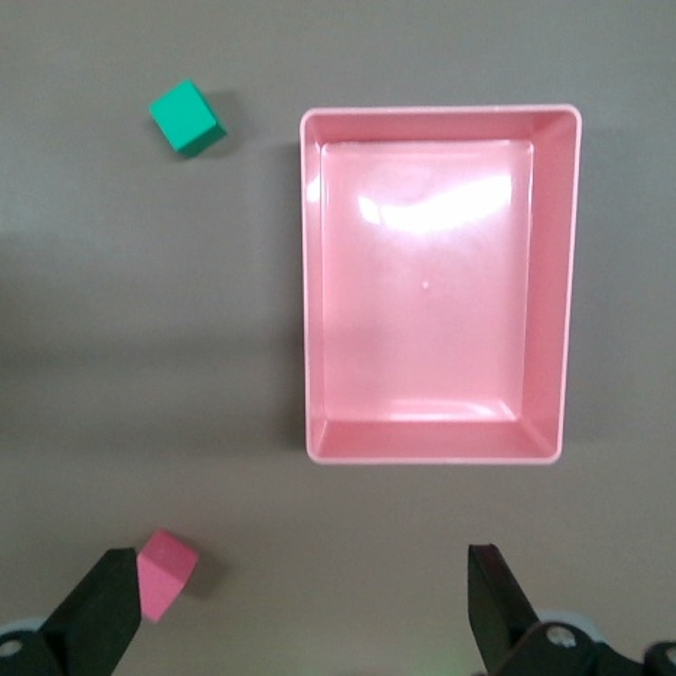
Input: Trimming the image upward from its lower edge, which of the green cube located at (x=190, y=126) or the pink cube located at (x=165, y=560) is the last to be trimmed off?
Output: the green cube
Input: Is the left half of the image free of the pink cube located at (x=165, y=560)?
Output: no
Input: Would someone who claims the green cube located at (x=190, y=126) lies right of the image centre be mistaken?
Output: yes
